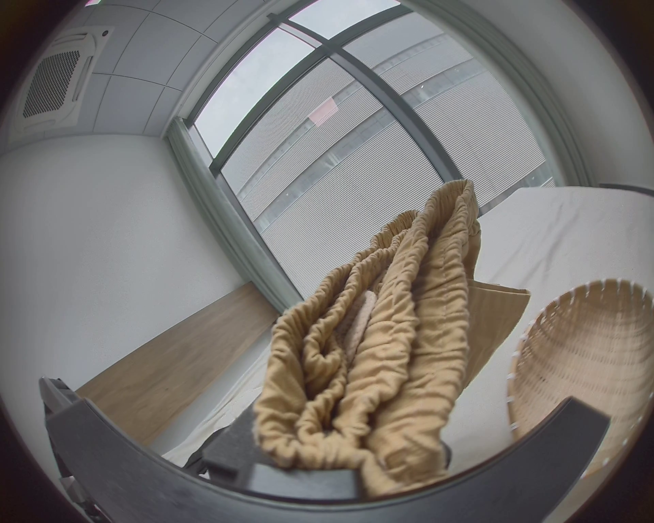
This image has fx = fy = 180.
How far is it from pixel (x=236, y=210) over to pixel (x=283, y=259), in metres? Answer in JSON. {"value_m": 0.622}
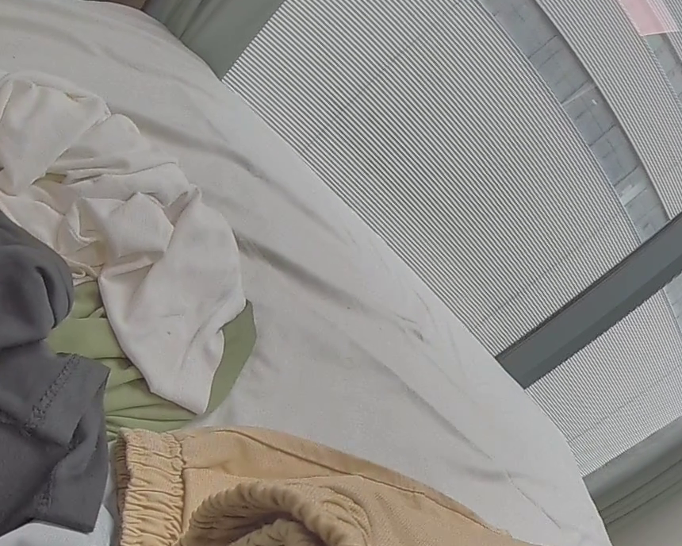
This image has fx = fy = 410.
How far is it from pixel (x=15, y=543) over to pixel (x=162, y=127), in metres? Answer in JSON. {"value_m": 0.506}
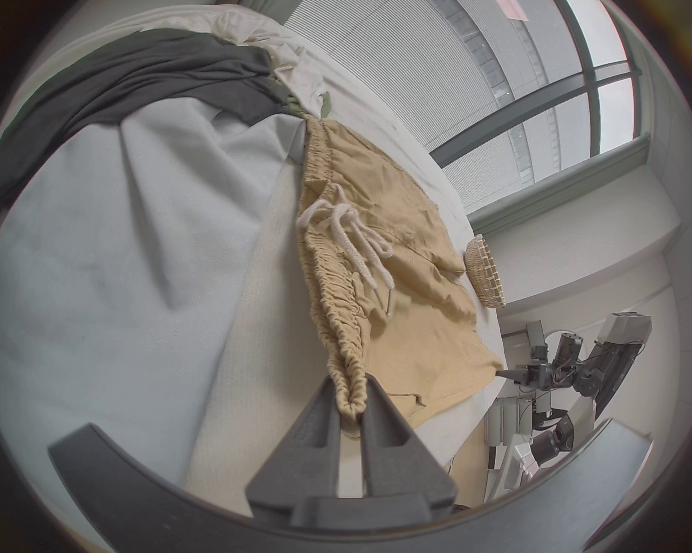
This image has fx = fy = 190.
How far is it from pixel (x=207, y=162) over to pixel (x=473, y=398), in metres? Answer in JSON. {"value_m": 0.563}
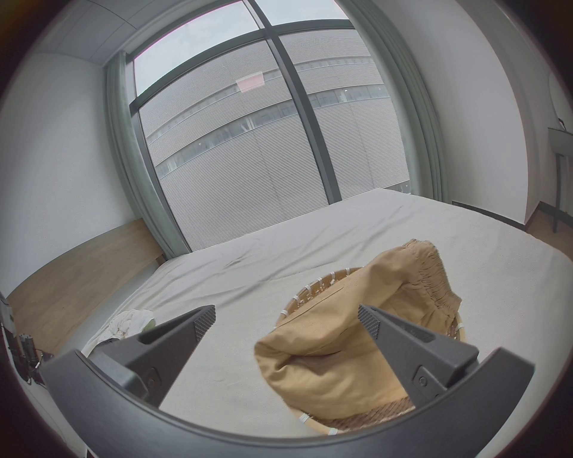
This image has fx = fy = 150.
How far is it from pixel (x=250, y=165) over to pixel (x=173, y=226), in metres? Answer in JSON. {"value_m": 0.854}
